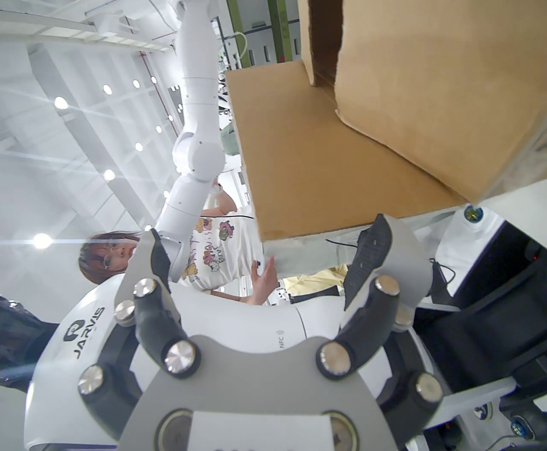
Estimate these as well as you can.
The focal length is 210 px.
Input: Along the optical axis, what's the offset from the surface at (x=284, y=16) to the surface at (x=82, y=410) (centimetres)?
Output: -107.6
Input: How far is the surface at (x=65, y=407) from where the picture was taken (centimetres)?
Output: 21.1
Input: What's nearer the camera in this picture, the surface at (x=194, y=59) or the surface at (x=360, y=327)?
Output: surface at (x=360, y=327)
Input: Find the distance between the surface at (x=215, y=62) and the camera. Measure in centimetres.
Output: 39.3
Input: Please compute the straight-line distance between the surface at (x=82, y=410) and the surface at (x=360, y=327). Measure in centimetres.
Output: 34.8
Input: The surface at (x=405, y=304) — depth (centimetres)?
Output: 7.7
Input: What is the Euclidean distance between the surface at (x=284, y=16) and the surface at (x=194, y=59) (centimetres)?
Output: 142.9
